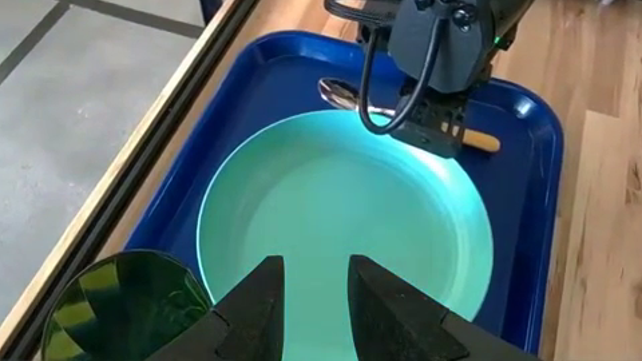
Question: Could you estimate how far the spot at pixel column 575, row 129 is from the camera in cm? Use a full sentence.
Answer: The distance between the camera and the spot at pixel column 575, row 129 comes out to 49.1 centimeters.

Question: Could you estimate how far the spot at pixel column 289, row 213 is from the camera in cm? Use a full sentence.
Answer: The distance between the camera and the spot at pixel column 289, row 213 comes out to 41.5 centimeters.

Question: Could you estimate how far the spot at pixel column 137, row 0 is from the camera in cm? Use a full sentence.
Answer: The distance between the camera and the spot at pixel column 137, row 0 comes out to 189.5 centimeters.

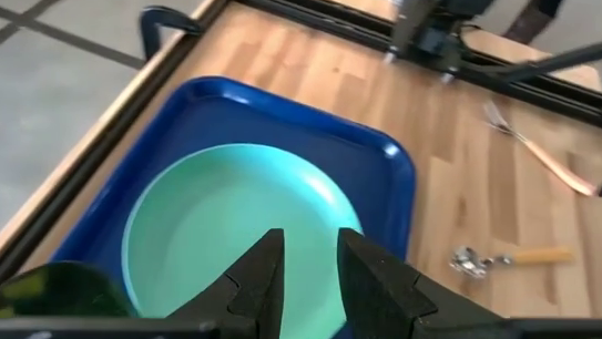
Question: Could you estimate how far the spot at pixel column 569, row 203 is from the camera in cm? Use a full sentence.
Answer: The distance between the camera and the spot at pixel column 569, row 203 comes out to 55.3 centimeters.

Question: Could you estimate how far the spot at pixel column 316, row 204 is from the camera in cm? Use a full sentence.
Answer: The distance between the camera and the spot at pixel column 316, row 204 comes out to 44.5 centimeters.

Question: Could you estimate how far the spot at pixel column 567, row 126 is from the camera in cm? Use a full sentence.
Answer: The distance between the camera and the spot at pixel column 567, row 126 comes out to 65.7 centimeters.

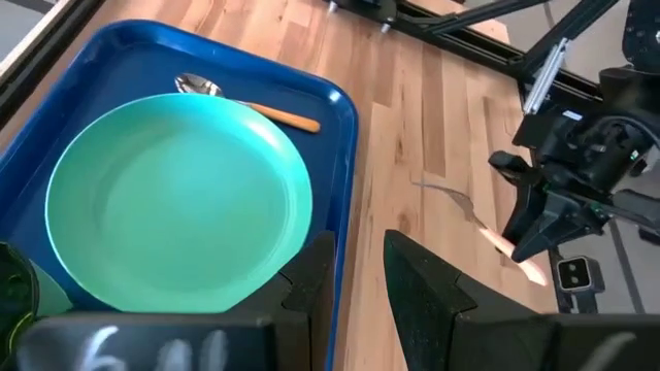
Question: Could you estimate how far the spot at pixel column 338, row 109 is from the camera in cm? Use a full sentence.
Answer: The distance between the camera and the spot at pixel column 338, row 109 comes out to 50.7 centimeters.

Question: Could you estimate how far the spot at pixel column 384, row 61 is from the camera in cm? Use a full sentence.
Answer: The distance between the camera and the spot at pixel column 384, row 61 comes out to 60.1 centimeters.

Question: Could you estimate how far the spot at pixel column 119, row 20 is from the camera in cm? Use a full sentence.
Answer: The distance between the camera and the spot at pixel column 119, row 20 comes out to 45.7 centimeters.

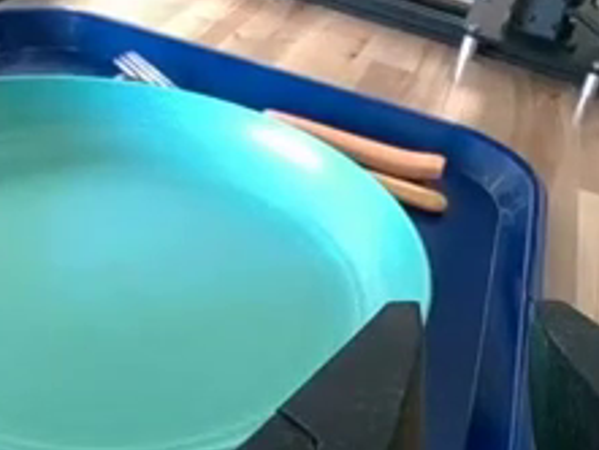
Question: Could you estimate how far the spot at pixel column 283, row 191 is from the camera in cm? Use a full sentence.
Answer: The distance between the camera and the spot at pixel column 283, row 191 comes out to 43.9 centimeters.

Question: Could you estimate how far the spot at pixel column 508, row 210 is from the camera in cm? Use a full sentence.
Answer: The distance between the camera and the spot at pixel column 508, row 210 comes out to 49.6 centimeters.

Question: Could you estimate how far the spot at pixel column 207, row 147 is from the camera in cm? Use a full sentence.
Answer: The distance between the camera and the spot at pixel column 207, row 147 comes out to 45.5 centimeters.

